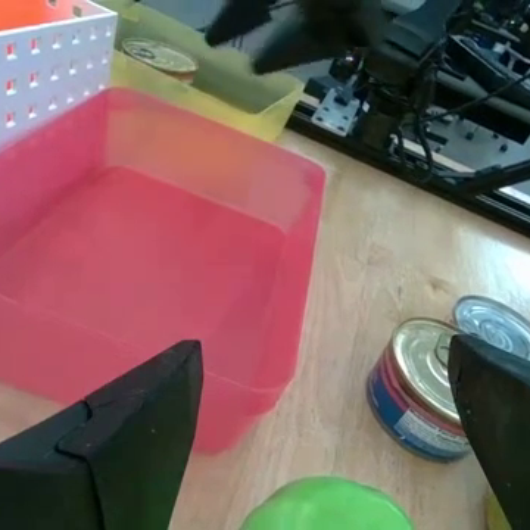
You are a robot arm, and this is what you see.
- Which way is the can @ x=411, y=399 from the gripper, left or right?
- Easy: right.
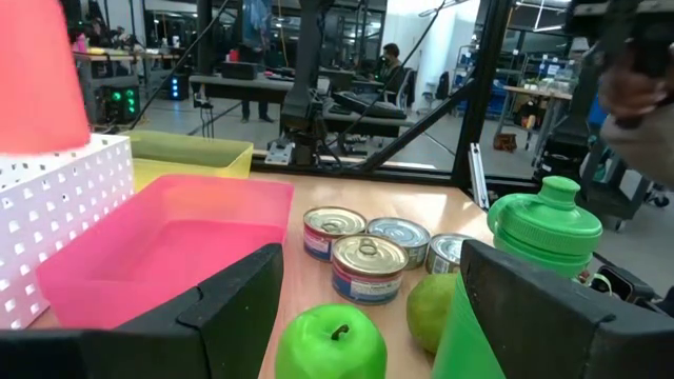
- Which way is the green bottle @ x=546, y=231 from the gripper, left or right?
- Easy: right.
